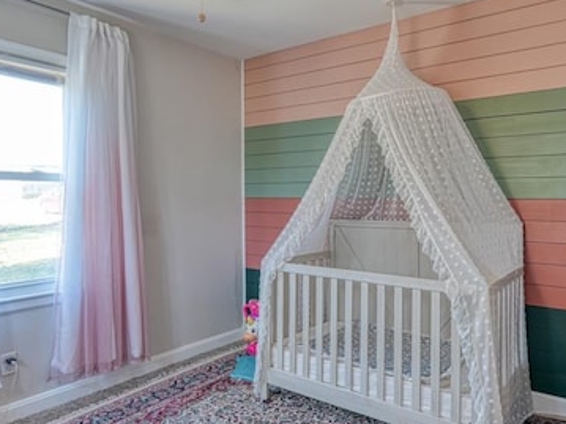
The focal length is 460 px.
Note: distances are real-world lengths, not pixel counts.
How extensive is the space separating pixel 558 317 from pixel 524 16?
179 centimetres

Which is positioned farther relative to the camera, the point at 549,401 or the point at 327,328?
the point at 327,328

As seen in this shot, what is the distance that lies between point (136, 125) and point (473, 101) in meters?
2.30

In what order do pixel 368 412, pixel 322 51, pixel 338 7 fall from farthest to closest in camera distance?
pixel 322 51 → pixel 338 7 → pixel 368 412

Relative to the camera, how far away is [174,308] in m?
3.70

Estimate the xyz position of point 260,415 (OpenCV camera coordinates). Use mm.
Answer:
(-114, 1186, 2753)

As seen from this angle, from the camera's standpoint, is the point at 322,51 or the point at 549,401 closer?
the point at 549,401

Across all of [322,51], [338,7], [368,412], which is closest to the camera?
[368,412]

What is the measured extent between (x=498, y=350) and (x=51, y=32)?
10.3 feet

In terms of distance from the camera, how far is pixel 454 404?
211 centimetres

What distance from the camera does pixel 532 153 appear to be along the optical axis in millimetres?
2602

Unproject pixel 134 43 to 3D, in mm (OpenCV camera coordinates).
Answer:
(-1026, -1195, 3394)

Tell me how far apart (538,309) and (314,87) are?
2.30m

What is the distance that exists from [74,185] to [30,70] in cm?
73

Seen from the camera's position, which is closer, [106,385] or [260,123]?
[106,385]

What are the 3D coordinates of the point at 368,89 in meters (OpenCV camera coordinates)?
(0.49, -0.69, 2.55)

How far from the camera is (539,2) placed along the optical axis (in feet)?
8.30

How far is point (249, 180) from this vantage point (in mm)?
4206

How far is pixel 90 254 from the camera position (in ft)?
9.99

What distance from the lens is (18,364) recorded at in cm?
291

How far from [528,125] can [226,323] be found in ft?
9.41

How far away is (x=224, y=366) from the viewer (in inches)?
139

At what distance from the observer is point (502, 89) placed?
2703 millimetres
